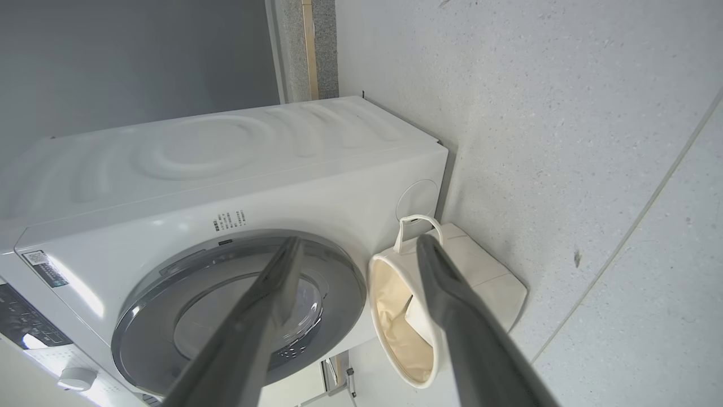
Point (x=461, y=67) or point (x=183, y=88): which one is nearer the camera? point (x=461, y=67)
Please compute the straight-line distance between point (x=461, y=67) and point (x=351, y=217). 35.9 centimetres
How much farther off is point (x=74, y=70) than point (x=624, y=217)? 52.8 centimetres
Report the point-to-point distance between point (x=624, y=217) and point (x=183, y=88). 126.3 centimetres
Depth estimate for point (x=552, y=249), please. 43.1 centimetres
